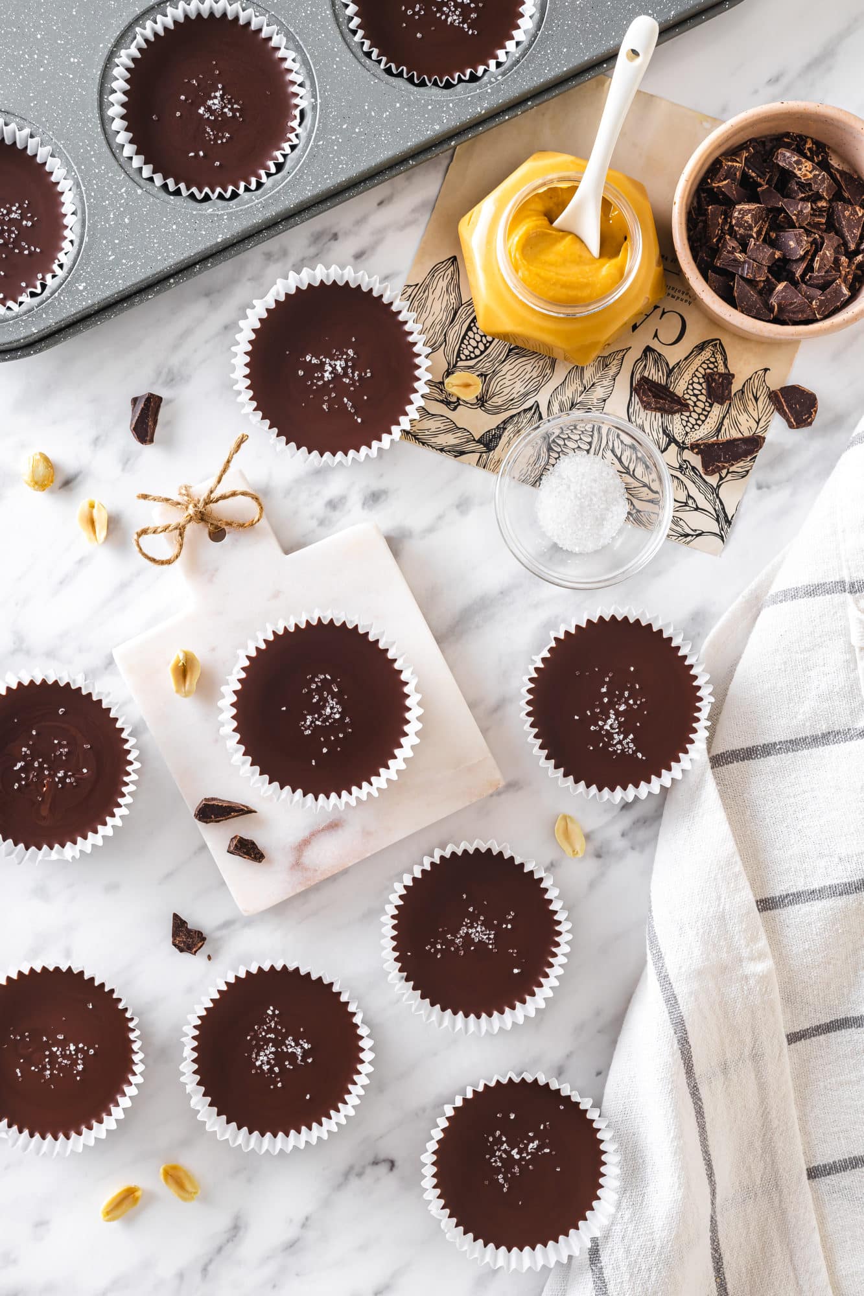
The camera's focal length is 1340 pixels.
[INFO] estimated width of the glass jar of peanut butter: 7 cm
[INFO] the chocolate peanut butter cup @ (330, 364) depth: 47 cm
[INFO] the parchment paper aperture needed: 11 cm
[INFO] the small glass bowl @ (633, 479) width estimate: 6 cm
